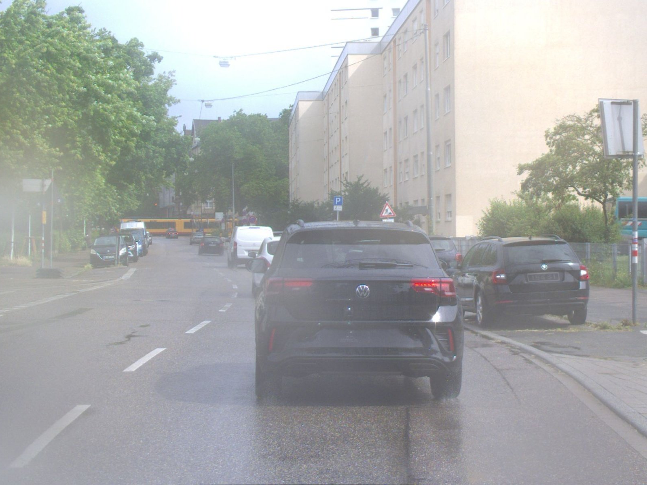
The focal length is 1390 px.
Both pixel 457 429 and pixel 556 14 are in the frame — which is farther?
pixel 556 14

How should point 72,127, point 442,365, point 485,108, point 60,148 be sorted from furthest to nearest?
point 485,108, point 72,127, point 60,148, point 442,365

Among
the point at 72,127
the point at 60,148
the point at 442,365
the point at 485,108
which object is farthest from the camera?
the point at 485,108

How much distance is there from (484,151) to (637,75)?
8499 millimetres

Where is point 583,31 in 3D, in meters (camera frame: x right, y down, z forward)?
(12.90, -10.40, 68.90)

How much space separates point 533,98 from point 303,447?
201 feet

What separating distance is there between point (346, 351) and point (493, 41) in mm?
59350

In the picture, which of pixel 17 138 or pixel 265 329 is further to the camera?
pixel 17 138

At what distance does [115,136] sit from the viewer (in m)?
51.2

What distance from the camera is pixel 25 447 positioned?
9268 mm

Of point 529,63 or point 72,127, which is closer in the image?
point 72,127

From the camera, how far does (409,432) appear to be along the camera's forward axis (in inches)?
430

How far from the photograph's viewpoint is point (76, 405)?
1144 cm

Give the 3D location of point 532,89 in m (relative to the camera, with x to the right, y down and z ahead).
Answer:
(10.35, -7.52, 68.84)

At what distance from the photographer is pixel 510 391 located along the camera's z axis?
12880 millimetres

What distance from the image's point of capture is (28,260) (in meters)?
60.2

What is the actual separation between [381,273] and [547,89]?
5933 cm

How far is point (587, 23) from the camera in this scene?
226 ft

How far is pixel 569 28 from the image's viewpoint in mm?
68869

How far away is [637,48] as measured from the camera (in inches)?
2718

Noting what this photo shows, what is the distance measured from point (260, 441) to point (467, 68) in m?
59.1

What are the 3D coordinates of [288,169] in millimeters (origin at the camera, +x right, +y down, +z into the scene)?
(-277, -583, 11058)

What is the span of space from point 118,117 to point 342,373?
40.4m
